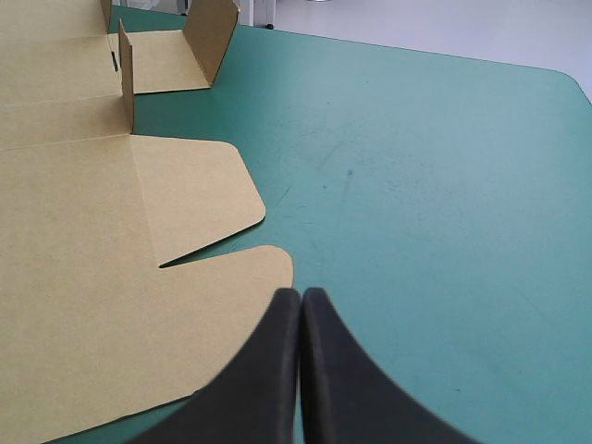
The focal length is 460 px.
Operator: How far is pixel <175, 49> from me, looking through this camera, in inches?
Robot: ~25.2in.
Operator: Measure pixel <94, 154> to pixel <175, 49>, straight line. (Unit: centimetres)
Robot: ~26.0cm.
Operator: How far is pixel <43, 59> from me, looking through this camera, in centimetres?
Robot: ~58.3cm.
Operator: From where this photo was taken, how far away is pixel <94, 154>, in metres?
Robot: ~0.443m.
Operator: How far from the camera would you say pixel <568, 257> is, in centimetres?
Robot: ~39.5cm.
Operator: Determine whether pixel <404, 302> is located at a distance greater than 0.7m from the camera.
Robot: Nope.
